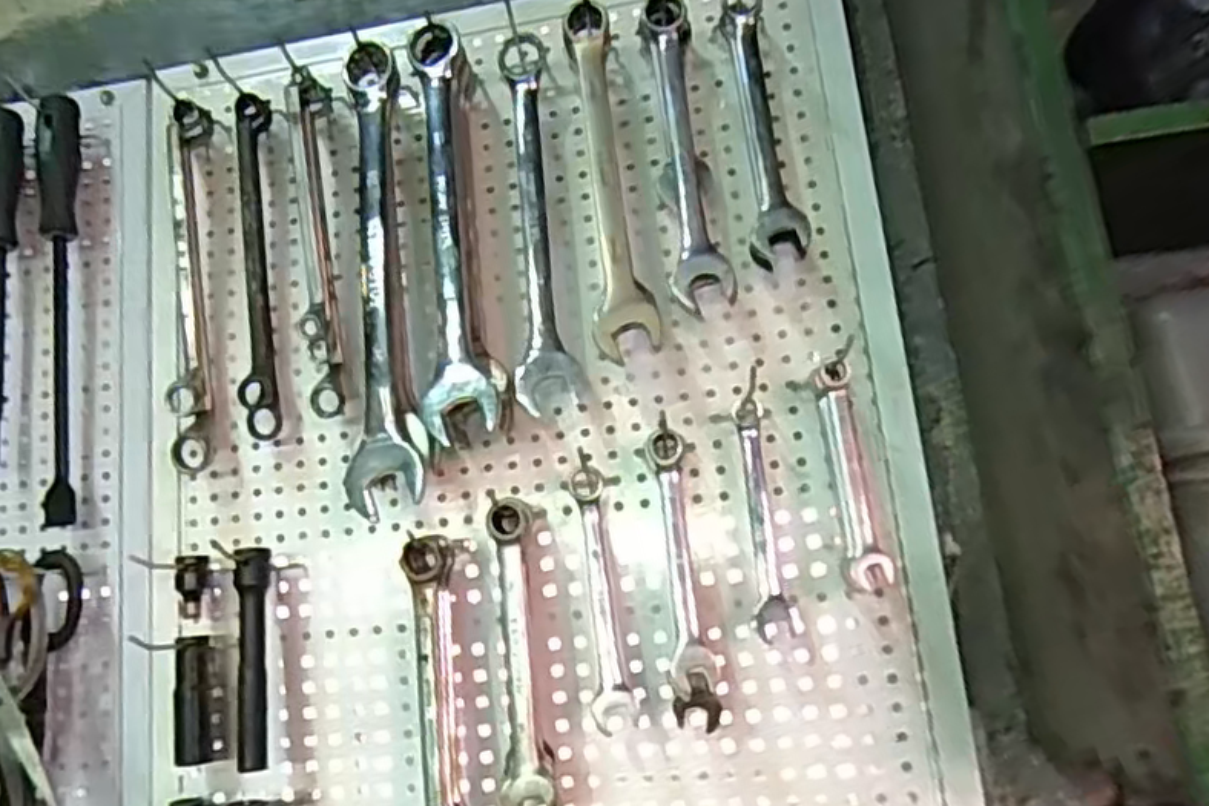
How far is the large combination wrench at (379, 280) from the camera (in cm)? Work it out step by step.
Edges: (376, 42), (376, 517)
Actual size across the view: about 29.2 cm
Apparent size = 517 - 42 = 475 px
Focal length: about 960 px
Depth = focal length * actual size / apparent size = 960 * 29.2 / 475 = 59.0 cm
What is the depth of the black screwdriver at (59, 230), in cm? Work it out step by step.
Edges: (57, 95), (57, 528)
Actual size across the view: about 30.3 cm
Apparent size = 528 - 95 = 433 px
Depth = focal length * actual size / apparent size = 960 * 30.3 / 433 = 67.2 cm
